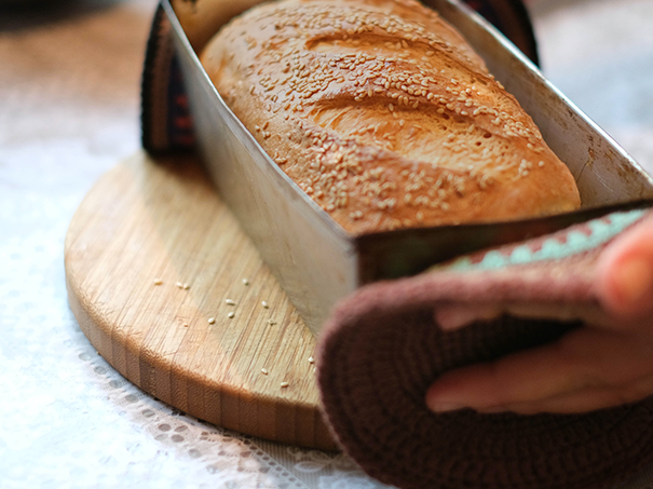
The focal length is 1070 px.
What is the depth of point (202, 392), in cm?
43.1
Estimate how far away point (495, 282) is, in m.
0.35
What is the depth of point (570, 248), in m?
0.37
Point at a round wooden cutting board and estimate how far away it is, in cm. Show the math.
Location: (190, 301)
Endpoints: (95, 185), (324, 448)
Size in the image = sqrt((324 - 95)**2 + (448 - 185)**2) = 349 px
Actual size ~ 15.3 cm
Distance from the camera = focal length * actual size / size in the image = 1070 * 15.3 / 349 = 46.9 cm
